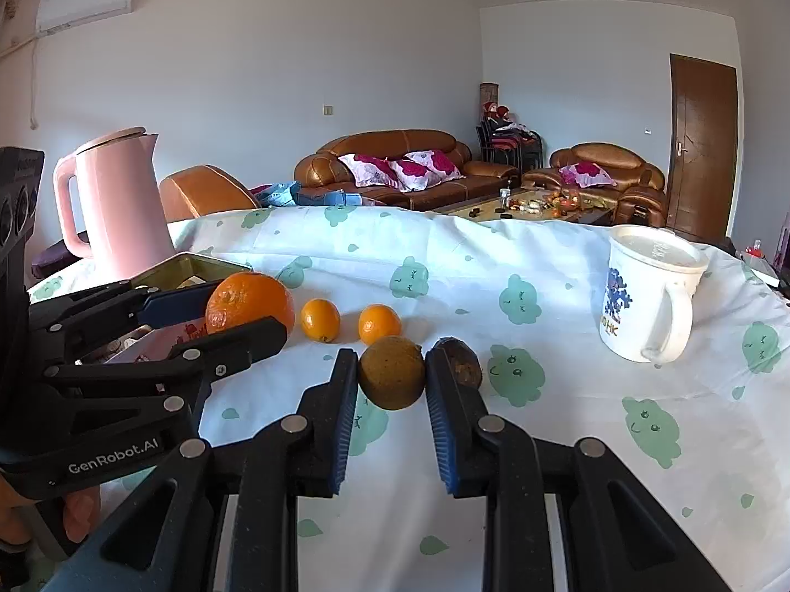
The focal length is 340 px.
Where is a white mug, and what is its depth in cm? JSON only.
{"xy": [654, 271], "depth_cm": 19.1}
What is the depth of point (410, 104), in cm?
336.8
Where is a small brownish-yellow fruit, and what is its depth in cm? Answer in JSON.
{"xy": [391, 363], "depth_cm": 11.1}
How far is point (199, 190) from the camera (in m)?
1.277
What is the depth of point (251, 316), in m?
0.145
